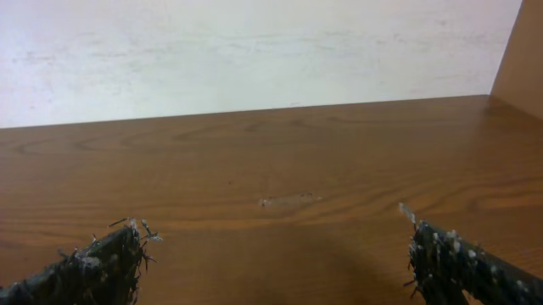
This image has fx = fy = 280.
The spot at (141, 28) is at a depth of 52 cm.
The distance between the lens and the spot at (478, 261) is 7 cm.
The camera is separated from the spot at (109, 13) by 50 cm.
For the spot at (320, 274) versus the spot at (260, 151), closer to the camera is the spot at (320, 274).
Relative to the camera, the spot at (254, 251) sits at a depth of 30 cm.
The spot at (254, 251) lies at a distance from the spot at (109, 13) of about 50 cm.
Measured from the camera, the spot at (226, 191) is 38 cm away.
